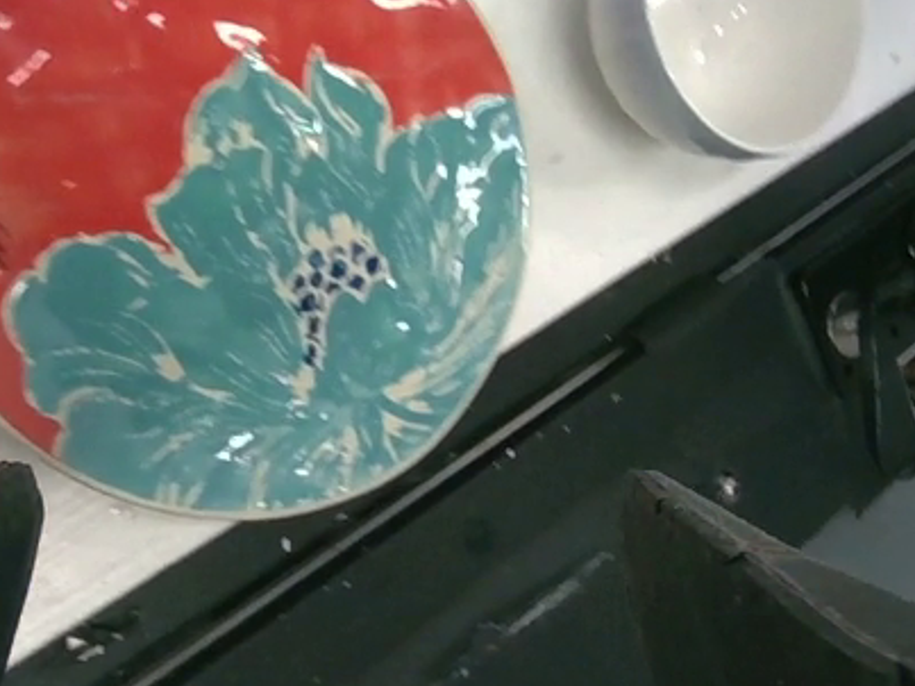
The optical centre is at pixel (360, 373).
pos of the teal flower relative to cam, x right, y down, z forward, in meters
[-0.033, -0.008, 0.331]
